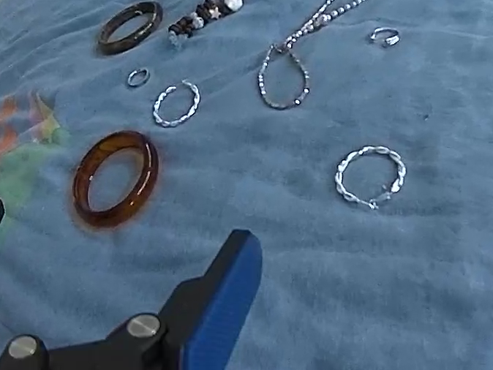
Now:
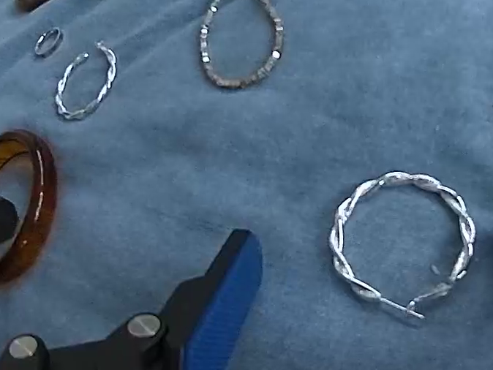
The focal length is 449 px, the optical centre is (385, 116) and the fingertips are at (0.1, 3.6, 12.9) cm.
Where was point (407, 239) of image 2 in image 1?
[372, 175]
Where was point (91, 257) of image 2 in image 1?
[194, 199]
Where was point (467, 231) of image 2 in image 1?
[401, 170]
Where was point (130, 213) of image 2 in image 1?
[221, 174]
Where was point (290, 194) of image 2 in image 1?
[314, 158]
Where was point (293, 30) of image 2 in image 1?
[315, 78]
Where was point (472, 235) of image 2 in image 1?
[403, 172]
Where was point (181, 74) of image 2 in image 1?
[248, 100]
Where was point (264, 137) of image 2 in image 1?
[300, 130]
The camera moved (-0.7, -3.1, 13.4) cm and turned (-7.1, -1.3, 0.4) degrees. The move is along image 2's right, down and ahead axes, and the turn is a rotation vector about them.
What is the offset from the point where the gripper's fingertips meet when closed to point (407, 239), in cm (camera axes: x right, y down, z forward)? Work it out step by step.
In image 1: (372, 175)
Lens distortion: small
With the camera's turn undone = (372, 175) rotated by (7.1, 1.3, -0.4) degrees = (382, 119)
Disparity in y = 119 − 239 = -120 px
Pixels from centre = 119 − 116 = 3 px
Depth = (focal length × move down − pixels from centre × move ahead) / disparity = (449 × (-3.1) − 3 × 13.4) / (-120) = (-1391.9 − 40.2) / (-120) = -1432.1 / (-120) = 11.9 cm
Right of the camera = (x − centre x) × depth / focal length = (407 − 385) × 11.9 / 449 = 0.6 cm
Down from the camera = (y − centre y) × depth / focal length = (239 − 116) × 11.9 / 449 = 3.3 cm
Offset = (right, down, depth) − fingertips = (0.6, 3.3, 11.9) − (0.1, 3.6, 12.9) = (0.5, -0.3, -1.0) cm
Would the fingertips close on that exact spot? yes
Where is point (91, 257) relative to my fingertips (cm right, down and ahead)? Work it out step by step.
In image 1: (194, 199)
Lens distortion: too large to triangulate
Depth by eye ≈ 13.2 cm
Right of the camera ≈ -10.7 cm
Down from the camera ≈ 5.1 cm
Offset = (right, down, depth) − fingertips = (-10.7, 5.1, 13.2) − (0.1, 3.6, 12.9) = (-10.8, 1.5, 0.3) cm
Would the fingertips close on that exact spot? no
